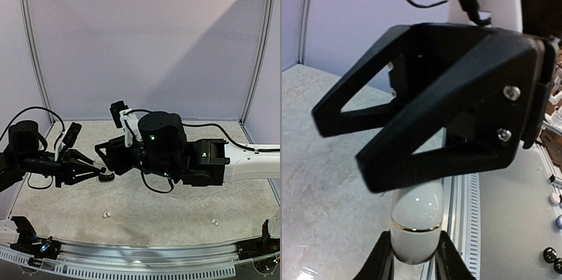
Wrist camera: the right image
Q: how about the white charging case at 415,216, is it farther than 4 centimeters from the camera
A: yep
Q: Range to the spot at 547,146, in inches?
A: around 114.9 inches
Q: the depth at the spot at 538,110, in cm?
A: around 8.8 centimeters
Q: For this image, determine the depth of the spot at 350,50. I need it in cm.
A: around 75.2 centimeters
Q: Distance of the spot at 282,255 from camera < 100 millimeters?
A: nope
